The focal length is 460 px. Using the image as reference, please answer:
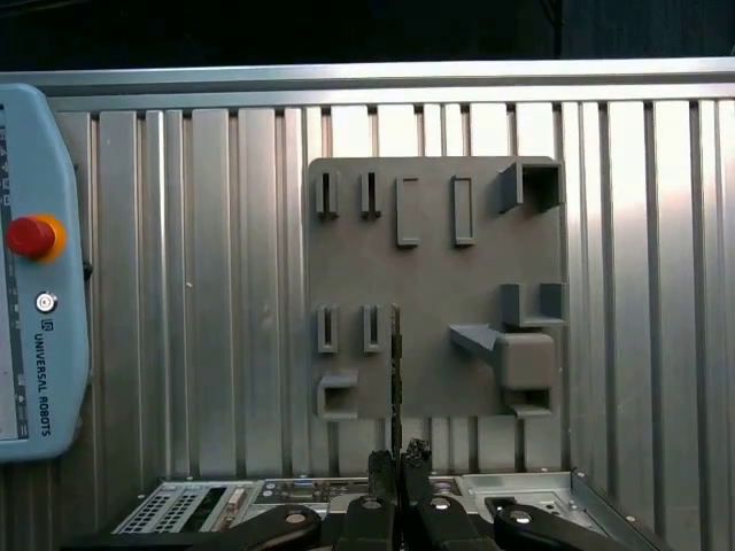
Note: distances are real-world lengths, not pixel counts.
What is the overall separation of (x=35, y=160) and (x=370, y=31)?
3.392 ft

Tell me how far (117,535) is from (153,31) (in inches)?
50.04

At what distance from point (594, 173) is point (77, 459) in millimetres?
500

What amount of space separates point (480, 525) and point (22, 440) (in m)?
0.38

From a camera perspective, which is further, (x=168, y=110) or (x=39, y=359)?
(x=168, y=110)

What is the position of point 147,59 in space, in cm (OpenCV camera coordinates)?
(-56.4, -57.5, 116.3)

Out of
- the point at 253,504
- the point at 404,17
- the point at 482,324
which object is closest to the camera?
the point at 253,504

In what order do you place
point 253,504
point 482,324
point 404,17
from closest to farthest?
point 253,504 < point 482,324 < point 404,17

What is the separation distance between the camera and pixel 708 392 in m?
0.38

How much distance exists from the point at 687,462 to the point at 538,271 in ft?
0.68

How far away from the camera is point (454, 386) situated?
1.239 ft

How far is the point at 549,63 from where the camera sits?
38.2cm

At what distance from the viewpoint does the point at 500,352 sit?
245mm

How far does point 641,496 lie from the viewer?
0.38m

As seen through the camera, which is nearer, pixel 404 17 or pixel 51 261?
pixel 51 261

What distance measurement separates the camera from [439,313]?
0.38m

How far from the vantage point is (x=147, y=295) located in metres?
0.38

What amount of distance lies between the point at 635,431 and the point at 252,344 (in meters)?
0.33

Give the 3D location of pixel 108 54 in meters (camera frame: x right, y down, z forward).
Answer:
(-0.665, -0.588, 1.163)

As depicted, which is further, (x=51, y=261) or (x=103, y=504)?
(x=103, y=504)

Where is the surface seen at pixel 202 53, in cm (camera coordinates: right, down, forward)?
(-42.1, -58.9, 116.4)

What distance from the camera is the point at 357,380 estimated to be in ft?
1.13

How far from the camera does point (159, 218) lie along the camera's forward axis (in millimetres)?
380
